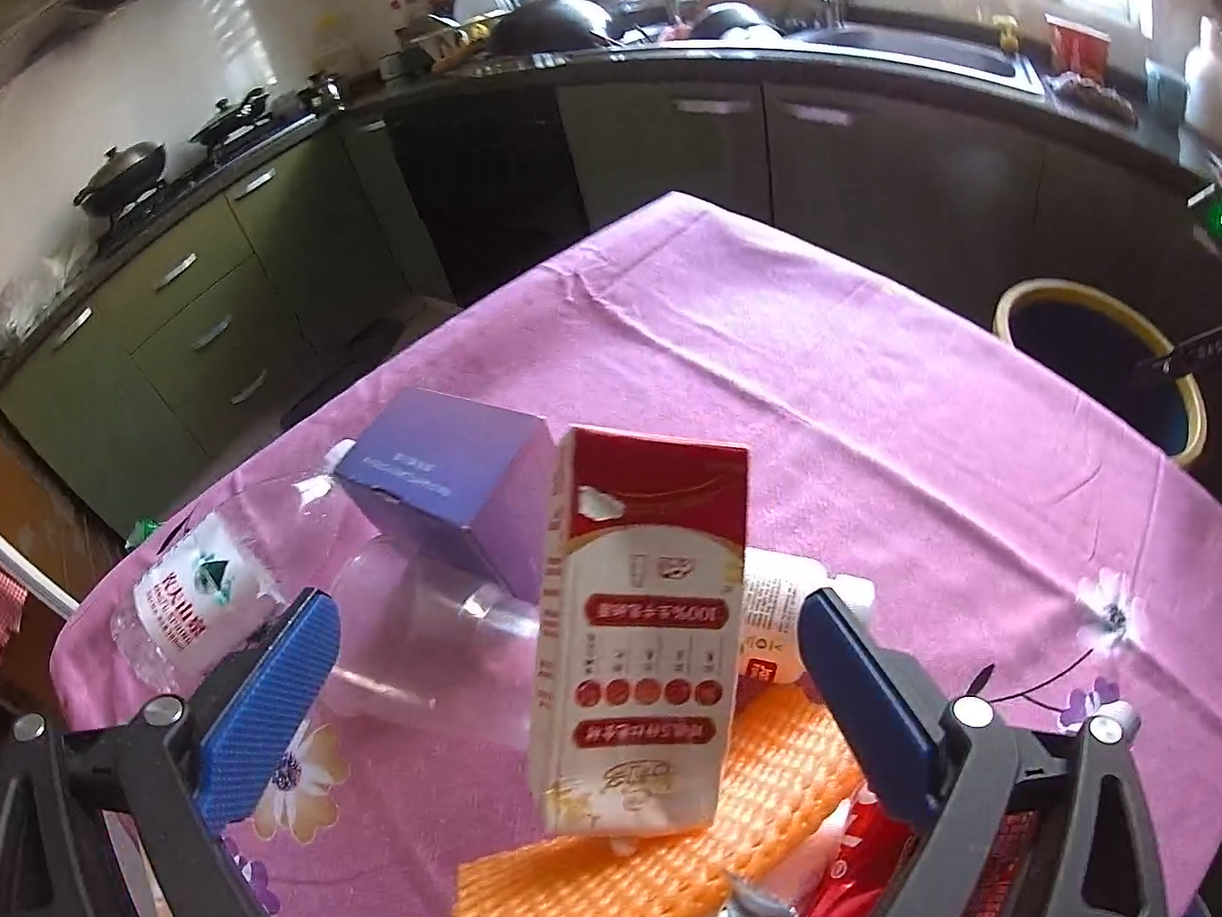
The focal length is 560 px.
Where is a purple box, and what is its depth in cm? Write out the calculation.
Position in the image: (450, 473)
Edge pixels: (427, 554), (496, 408)
Apparent size = sqrt((496 - 427)^2 + (554 - 408)^2) = 161 px
Real size: about 6.3 cm
Depth = focal length * real size / apparent size = 560 * 6.3 / 161 = 21.9 cm
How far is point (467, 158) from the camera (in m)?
1.156
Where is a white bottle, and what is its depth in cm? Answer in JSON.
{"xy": [776, 580], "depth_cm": 17.3}
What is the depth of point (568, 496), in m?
0.143
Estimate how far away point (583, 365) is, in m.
0.344
